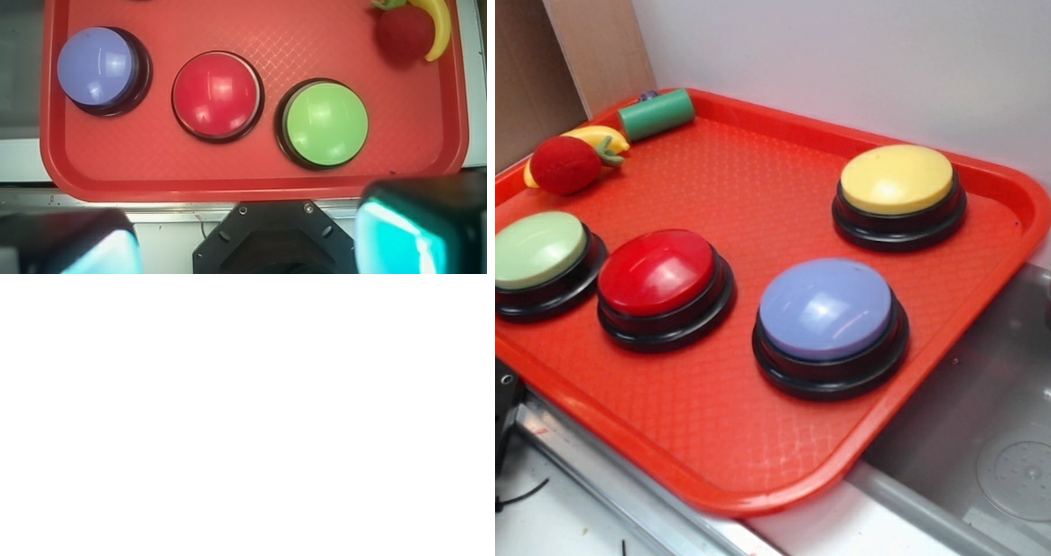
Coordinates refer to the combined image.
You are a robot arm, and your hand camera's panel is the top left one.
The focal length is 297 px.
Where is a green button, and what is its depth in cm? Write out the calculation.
Position in the image: (324, 124)
Endpoints: (283, 124), (368, 124)
Size in the image = 368 - 283 = 85 px
Actual size ≈ 7.6 cm
Distance from the camera = focal length * actual size / size in the image = 297 * 7.6 / 85 = 26.6 cm
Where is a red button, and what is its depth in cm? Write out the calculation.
Position in the image: (216, 94)
Endpoints: (217, 51), (217, 141)
Size in the image = 141 - 51 = 90 px
Actual size ≈ 7.8 cm
Distance from the camera = focal length * actual size / size in the image = 297 * 7.8 / 90 = 25.7 cm
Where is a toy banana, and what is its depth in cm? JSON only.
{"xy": [433, 10], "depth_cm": 26.6}
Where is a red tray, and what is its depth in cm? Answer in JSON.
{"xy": [247, 1], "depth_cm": 29.4}
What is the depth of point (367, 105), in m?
0.290
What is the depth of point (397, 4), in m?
0.278
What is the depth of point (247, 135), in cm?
28.6
